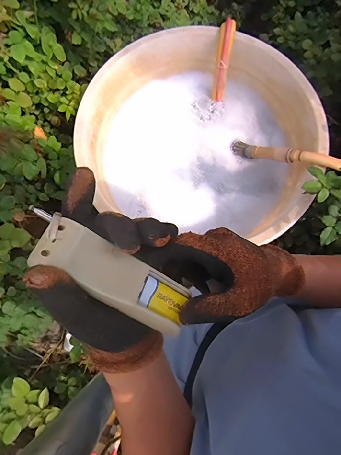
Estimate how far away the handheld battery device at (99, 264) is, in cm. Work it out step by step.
Edges: (32, 211), (188, 290)
Physical span ≈ 13.2 cm
Span in pixels = sqrt((188 - 32)^2 + (290 - 211)^2) = 175 px
Focal length ≈ 300 px
Depth = focal length * physical span / span in pixels = 300 * 13.2 / 175 = 22.6 cm
